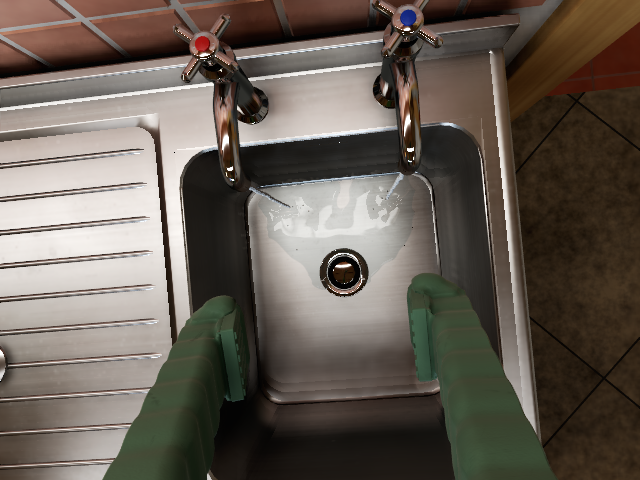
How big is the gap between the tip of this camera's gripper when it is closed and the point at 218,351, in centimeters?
5.9

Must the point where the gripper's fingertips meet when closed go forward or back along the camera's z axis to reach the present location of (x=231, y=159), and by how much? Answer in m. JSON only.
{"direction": "forward", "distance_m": 0.227}

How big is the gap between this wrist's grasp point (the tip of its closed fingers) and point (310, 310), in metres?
0.646

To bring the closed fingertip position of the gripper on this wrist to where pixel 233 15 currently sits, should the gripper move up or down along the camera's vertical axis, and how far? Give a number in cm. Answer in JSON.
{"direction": "up", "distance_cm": 28.1}

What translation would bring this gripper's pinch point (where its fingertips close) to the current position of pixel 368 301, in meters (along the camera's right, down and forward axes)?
(0.087, 0.071, 0.631)

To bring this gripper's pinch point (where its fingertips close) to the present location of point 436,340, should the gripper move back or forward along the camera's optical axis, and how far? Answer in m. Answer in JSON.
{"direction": "back", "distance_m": 0.053}

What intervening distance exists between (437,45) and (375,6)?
0.210 feet

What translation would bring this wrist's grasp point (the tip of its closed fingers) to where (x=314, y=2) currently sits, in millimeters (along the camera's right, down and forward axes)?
(-9, -289, 250)

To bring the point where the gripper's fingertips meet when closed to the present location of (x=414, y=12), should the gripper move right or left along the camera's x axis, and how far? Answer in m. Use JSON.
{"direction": "right", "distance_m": 0.076}

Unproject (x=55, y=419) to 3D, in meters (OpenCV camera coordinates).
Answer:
(-0.353, 0.240, 0.619)

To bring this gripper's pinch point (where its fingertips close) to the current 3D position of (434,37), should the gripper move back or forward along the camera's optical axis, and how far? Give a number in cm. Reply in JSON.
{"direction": "forward", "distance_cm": 16.7}

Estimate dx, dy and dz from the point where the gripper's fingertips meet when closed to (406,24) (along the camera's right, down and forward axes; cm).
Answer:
(7.0, -22.6, 16.3)

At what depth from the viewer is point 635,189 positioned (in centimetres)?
140.2

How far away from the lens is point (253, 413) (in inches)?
31.26

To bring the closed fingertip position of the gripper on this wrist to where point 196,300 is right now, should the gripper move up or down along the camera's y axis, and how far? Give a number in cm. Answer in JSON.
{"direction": "down", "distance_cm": 3.7}

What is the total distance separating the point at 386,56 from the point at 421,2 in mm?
54

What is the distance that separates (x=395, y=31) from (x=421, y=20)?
0.91 inches

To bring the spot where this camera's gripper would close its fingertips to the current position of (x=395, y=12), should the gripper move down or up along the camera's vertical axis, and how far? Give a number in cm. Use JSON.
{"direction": "up", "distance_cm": 23.8}

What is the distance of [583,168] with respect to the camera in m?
1.415

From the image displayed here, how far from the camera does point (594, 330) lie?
4.624ft
